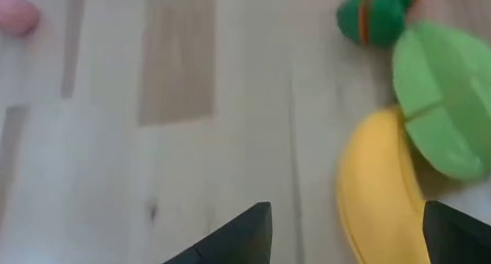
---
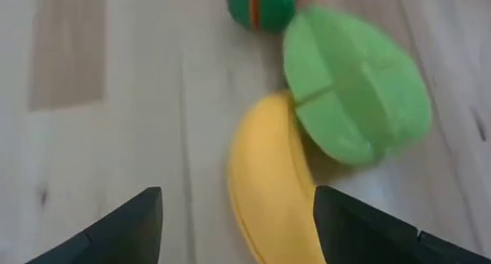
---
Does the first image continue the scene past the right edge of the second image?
no
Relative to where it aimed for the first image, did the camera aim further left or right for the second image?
right
